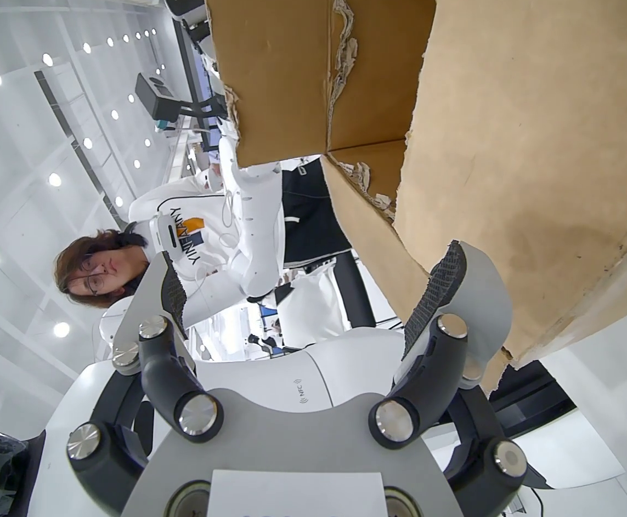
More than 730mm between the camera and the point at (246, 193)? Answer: No.
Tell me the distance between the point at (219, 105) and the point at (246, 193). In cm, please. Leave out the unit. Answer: 16.6
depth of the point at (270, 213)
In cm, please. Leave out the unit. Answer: 54.5
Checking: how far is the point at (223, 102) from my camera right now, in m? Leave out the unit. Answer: 0.355
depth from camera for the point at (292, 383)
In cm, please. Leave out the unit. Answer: 43.0
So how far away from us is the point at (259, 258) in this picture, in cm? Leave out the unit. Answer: 60.2
